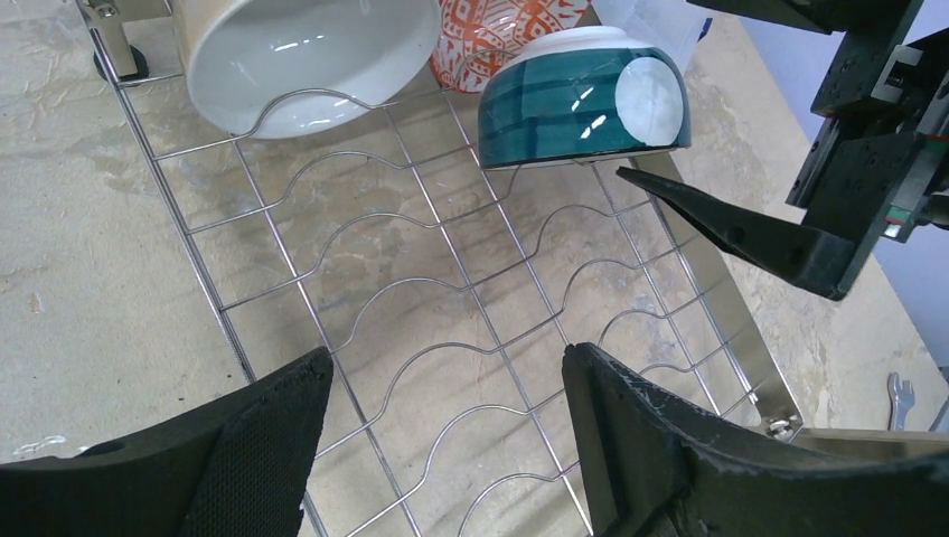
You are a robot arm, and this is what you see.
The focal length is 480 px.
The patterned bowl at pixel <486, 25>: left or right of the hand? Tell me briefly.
Hmm, right.

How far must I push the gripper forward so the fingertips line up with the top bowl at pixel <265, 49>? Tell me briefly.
The top bowl at pixel <265, 49> is 0.150 meters ahead.

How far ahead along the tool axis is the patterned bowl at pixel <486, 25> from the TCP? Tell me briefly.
I'd say 0.252 meters.

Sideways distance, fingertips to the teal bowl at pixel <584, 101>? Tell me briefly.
Maybe 0.053 meters right.

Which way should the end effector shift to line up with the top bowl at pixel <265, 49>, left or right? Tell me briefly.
Left for the top bowl at pixel <265, 49>.

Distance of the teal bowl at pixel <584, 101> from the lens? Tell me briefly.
0.213 meters.

